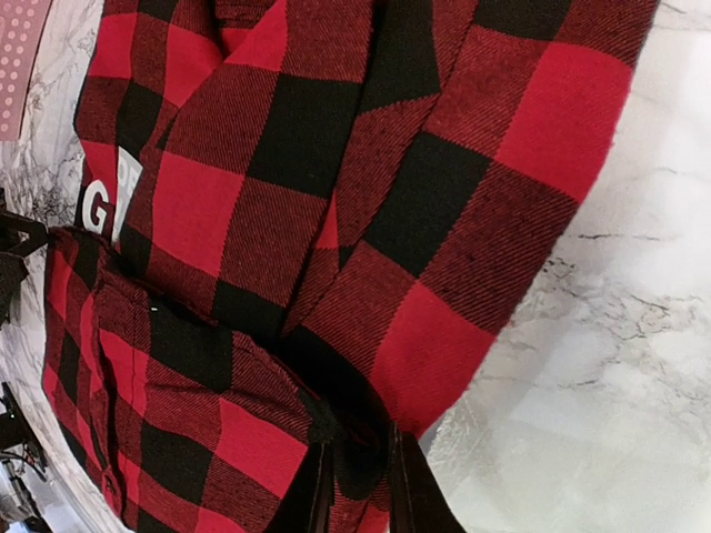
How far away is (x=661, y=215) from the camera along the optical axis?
8.3 centimetres

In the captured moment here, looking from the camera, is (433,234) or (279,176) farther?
(279,176)

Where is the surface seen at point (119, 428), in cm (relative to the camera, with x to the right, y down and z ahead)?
(-11.8, 8.5, 16.2)

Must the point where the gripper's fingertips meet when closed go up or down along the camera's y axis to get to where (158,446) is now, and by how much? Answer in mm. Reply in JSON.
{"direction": "down", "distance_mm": 35}

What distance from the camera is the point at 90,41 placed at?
21.5cm

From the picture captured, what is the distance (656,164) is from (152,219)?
0.579ft

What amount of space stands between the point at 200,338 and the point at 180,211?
0.047 metres

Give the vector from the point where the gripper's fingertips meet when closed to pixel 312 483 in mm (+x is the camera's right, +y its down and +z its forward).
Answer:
(-8, -6, -23)

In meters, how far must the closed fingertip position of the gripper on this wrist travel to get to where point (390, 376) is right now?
0.029

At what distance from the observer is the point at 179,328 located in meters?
0.133

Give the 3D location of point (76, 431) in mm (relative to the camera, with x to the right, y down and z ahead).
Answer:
(-178, 110, 192)

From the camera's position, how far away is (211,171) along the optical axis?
0.417 feet

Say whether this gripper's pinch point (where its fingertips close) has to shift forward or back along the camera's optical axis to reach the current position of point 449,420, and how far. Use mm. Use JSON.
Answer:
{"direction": "forward", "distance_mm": 26}

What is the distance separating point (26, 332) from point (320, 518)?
481 mm

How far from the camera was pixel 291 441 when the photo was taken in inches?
4.90

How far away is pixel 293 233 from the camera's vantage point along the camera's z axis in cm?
12.2

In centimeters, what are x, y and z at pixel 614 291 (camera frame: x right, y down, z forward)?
(7.8, 0.8, 9.2)

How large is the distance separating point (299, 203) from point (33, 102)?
386 millimetres

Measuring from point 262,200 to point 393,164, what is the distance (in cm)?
4.6

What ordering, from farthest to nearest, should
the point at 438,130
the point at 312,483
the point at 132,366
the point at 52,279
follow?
the point at 52,279
the point at 132,366
the point at 438,130
the point at 312,483

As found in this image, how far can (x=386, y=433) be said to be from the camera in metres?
0.116

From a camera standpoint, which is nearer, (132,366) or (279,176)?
(279,176)

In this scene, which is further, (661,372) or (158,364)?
(158,364)

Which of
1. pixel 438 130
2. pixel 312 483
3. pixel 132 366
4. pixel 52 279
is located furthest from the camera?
pixel 52 279

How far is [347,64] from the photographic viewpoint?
0.110m

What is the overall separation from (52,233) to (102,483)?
6.80 inches

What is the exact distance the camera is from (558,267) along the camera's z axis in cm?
9.9
